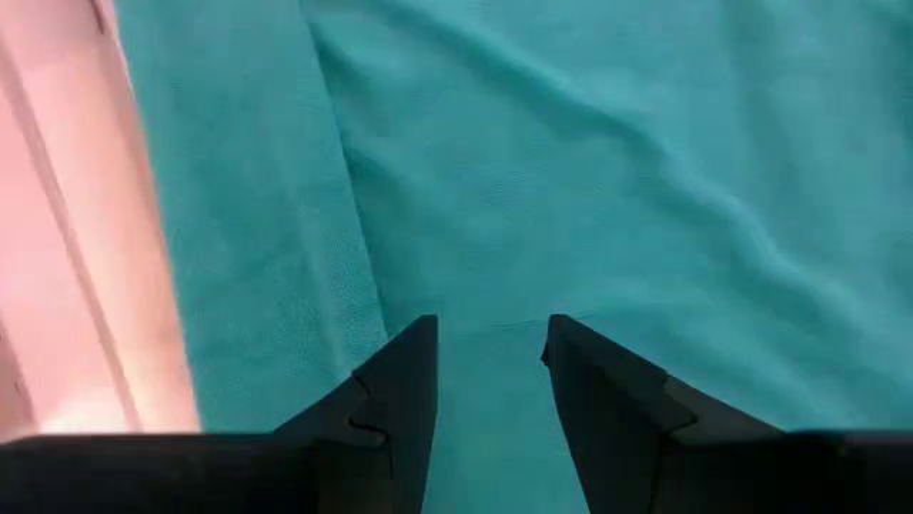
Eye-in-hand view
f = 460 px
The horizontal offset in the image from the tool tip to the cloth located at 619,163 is 4.8 centimetres right.
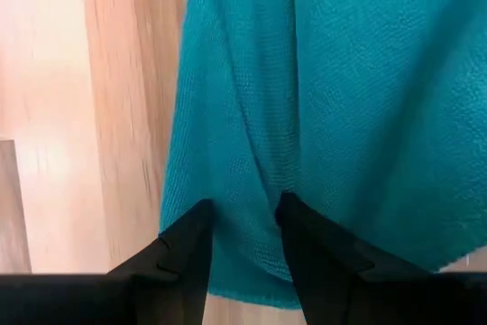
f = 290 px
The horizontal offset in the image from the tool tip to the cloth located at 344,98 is 2.8 centimetres right.
